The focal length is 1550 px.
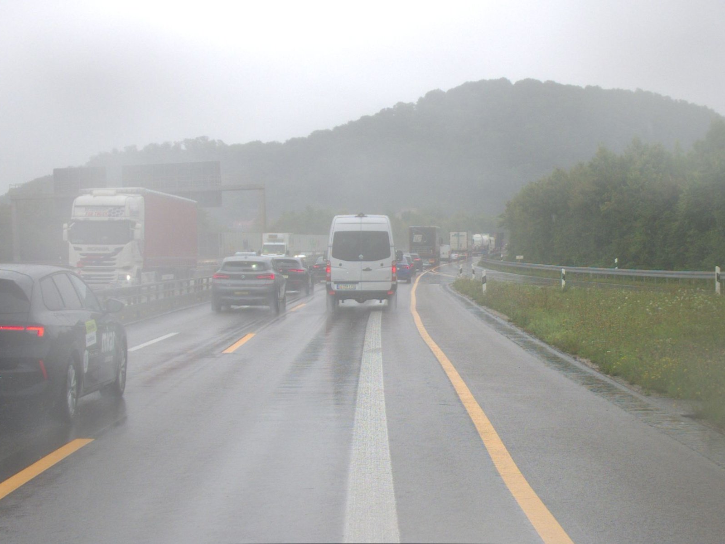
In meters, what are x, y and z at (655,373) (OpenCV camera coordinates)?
(3.70, 1.27, 19.65)

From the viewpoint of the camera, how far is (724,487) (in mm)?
10449

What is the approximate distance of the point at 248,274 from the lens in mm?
40614

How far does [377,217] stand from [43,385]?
29.5 metres

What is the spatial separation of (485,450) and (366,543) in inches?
161

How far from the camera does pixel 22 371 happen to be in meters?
12.8

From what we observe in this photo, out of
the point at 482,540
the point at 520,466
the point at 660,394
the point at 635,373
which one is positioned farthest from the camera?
the point at 635,373

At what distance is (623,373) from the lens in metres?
21.2

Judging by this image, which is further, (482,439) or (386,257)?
(386,257)

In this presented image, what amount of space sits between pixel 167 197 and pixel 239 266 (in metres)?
21.2

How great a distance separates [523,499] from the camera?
9.88m

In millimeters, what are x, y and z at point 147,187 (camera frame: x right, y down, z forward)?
(-8386, -3251, 60404)

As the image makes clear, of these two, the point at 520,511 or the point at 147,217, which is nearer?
the point at 520,511

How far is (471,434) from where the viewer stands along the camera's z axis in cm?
1350

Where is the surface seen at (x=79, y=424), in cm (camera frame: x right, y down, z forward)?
(-235, 126, 1288)

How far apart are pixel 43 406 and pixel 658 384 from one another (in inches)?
328

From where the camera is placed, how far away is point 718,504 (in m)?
9.78

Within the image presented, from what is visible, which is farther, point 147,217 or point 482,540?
point 147,217

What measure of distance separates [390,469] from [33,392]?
3.33 meters

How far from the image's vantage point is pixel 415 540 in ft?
27.9

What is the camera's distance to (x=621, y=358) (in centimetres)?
2238

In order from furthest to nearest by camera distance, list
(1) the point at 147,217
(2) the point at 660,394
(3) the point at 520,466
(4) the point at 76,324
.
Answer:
(1) the point at 147,217
(2) the point at 660,394
(4) the point at 76,324
(3) the point at 520,466

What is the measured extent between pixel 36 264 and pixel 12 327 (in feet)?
1.86
